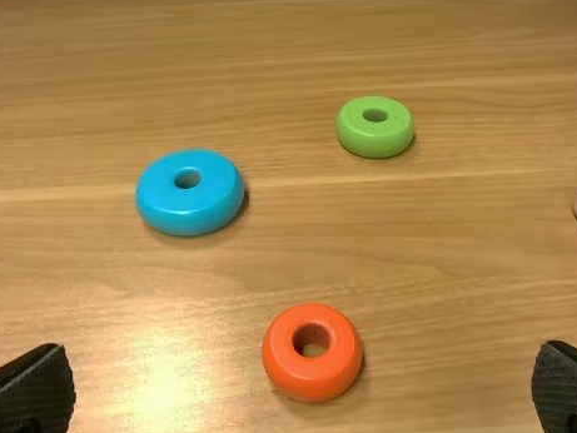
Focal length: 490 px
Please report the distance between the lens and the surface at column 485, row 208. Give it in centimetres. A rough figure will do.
29 centimetres
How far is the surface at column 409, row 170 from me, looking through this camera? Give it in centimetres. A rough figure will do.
32 centimetres
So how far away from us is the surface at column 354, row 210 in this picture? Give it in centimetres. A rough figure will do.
29 centimetres
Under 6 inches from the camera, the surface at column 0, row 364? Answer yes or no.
No
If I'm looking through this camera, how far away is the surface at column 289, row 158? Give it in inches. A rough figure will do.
13 inches
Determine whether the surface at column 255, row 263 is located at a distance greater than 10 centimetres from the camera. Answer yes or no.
Yes
